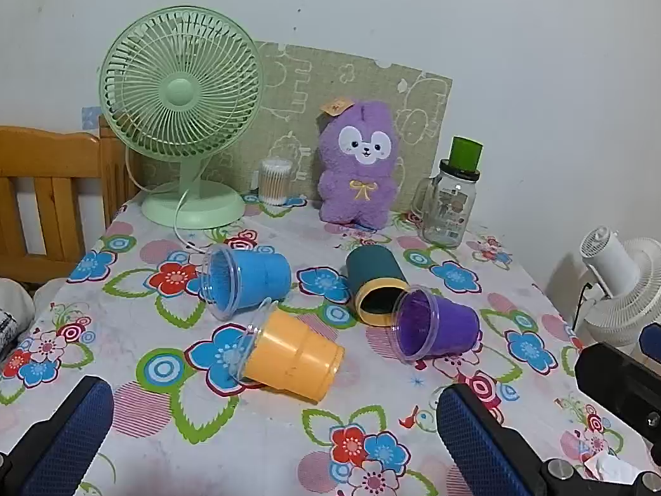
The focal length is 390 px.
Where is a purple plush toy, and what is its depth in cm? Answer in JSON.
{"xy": [361, 165], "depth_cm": 61.2}
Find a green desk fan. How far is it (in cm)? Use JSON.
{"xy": [183, 105], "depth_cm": 44.9}
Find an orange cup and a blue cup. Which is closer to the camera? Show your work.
Orange cup: pixel (291, 355), depth ≈ 30.7 cm
Blue cup: pixel (250, 279), depth ≈ 39.6 cm
Comparison: 30.7 < 39.6
Answer: orange cup
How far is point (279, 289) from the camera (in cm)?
42.8
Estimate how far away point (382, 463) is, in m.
0.28
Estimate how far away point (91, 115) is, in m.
0.65
